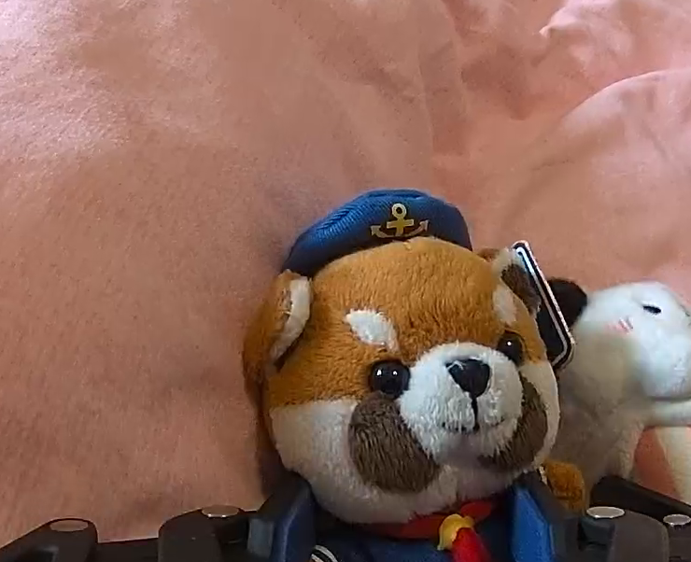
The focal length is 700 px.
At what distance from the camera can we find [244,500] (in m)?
0.141

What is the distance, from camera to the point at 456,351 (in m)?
0.137

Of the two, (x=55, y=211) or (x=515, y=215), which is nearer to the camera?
(x=55, y=211)

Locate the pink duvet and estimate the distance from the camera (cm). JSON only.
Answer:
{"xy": [135, 114], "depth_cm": 15.6}

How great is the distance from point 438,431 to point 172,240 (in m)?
0.068

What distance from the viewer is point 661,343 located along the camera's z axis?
0.641 ft

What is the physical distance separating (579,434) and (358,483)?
0.098 metres

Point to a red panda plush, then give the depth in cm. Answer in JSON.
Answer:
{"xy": [416, 385], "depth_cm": 13.3}

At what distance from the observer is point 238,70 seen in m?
0.186

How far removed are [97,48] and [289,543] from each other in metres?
0.127

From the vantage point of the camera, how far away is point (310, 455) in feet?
0.445

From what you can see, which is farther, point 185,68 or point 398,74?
point 398,74

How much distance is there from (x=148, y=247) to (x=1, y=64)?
6.3 centimetres

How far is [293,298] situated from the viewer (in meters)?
0.146

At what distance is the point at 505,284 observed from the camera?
153mm

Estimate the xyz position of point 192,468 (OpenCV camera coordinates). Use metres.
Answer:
(-0.031, 0.037, 0.133)

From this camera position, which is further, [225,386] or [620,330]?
[620,330]

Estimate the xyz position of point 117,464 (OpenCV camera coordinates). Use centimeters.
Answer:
(-4.2, 3.3, 12.0)

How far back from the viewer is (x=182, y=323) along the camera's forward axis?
0.141 metres
